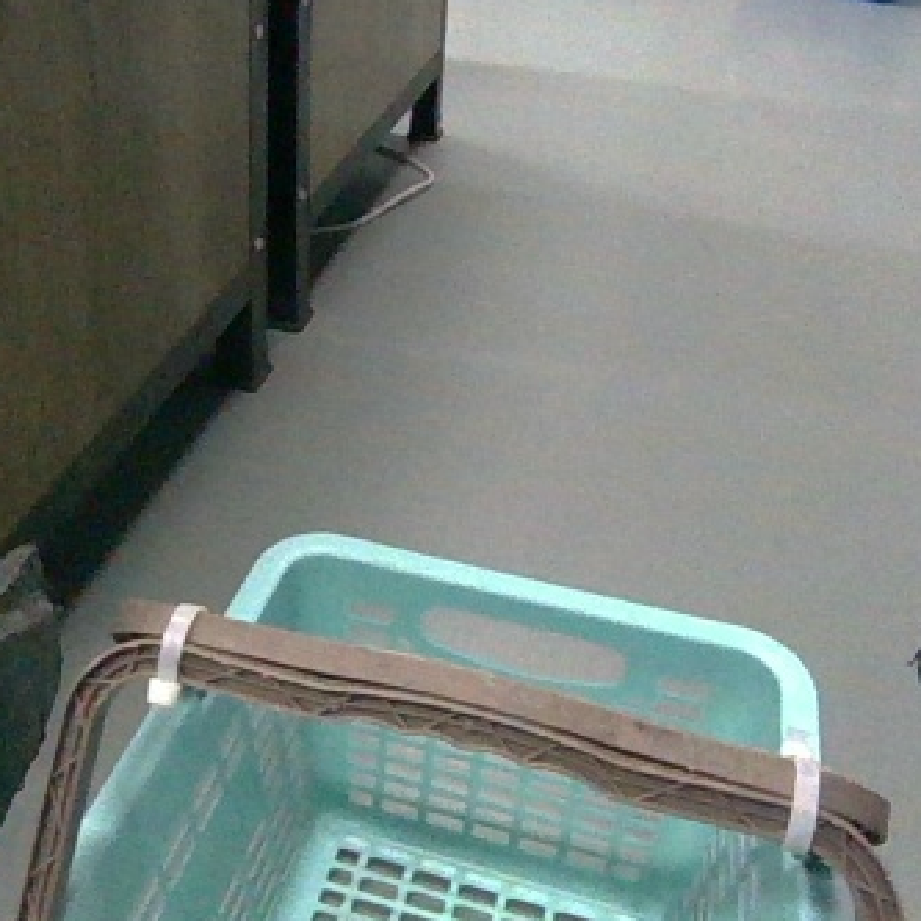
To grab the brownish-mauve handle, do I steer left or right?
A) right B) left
A
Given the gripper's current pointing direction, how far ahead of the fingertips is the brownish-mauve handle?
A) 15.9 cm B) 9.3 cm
A
